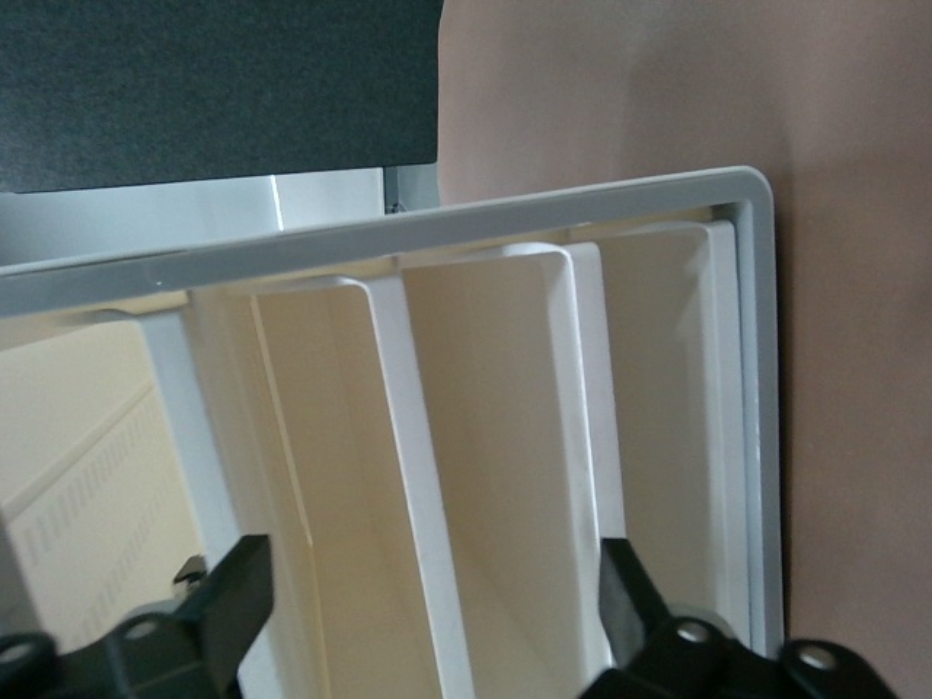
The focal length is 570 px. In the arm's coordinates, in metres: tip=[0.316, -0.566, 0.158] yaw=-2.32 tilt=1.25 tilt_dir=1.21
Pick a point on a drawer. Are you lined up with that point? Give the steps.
Drawer: at (322, 439)
Going straight down, the gripper lands at: (845, 445)
Offset right in the picture ~ -0.360 m
Offset up in the picture ~ -0.182 m
Picture right, in the arm's axes = (cos(yaw), sin(yaw)) = (cos(-2.32), sin(-2.32)) = (-0.681, -0.732)
Picture up, in the arm's axes = (-sin(yaw), cos(yaw)) = (0.732, -0.681)
Move = offset right * picture right + offset up * picture up = -0.360 * (-0.681, -0.732) + (-0.182) * (0.732, -0.681) = (0.112, 0.387) m
Target = tip + move = (0.316, -0.566) + (0.112, 0.387) = (0.428, -0.179) m
Length of the move = sqrt(0.112**2 + 0.387**2) = 0.403 m
Lined up (within 0.02 m)? 0.403 >= 0.02, so no
